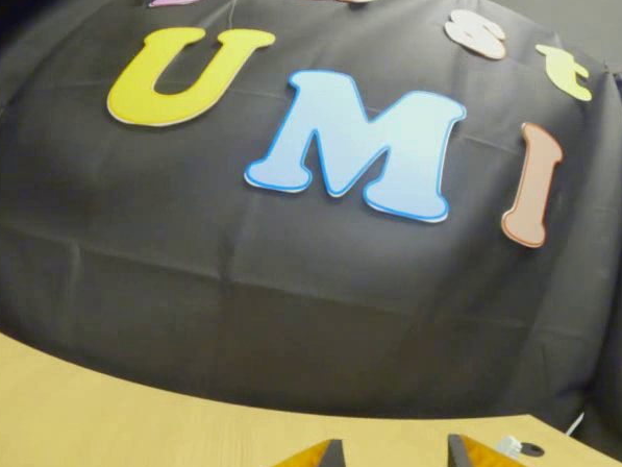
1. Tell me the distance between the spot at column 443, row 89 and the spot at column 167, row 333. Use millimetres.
approx. 903 mm
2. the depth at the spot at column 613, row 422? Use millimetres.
approx. 491 mm
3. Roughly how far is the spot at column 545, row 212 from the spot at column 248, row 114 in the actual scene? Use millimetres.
approx. 778 mm
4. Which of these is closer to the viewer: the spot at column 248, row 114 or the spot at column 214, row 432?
the spot at column 214, row 432
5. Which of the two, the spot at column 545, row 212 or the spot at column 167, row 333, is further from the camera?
the spot at column 545, row 212
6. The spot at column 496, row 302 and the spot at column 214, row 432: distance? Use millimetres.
approx. 683 mm
